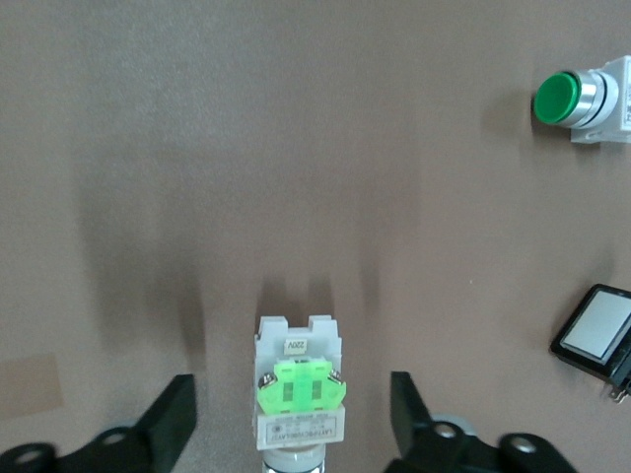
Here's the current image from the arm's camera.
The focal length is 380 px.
(1) depth of the green-capped switch located at 301,386
[centimeters] Return JSON.
Solution: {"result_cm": 15.2}
(2) left/right distance from the fingertips to the green-capped switch located at 301,386
[centimeters] Return JSON. Count right as positive.
Solution: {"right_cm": 0.3}
